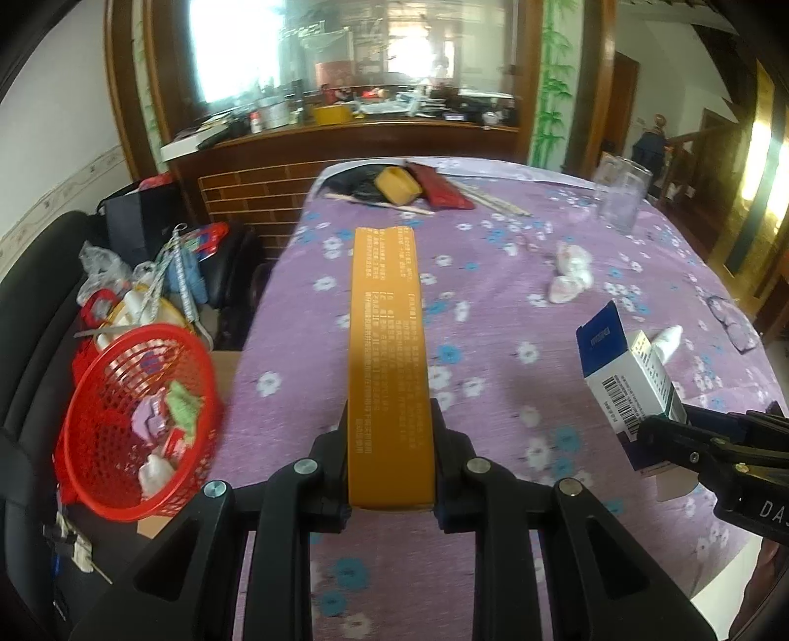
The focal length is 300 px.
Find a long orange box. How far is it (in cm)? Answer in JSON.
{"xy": [390, 355], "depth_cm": 9.1}
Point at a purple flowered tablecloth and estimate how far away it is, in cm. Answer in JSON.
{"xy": [493, 306], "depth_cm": 31.9}
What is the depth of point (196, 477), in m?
0.180
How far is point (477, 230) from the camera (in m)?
0.428
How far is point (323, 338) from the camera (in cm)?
29.0
